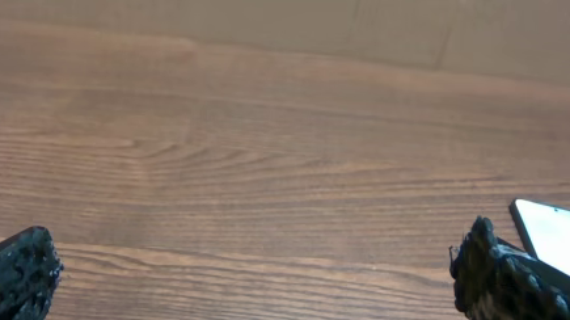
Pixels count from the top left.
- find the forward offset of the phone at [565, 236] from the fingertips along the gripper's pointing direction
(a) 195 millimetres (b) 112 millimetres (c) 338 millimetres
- a
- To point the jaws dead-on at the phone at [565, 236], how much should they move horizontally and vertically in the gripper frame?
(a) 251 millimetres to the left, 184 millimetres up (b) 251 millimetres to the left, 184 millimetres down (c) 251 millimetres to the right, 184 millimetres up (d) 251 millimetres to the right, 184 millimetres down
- d
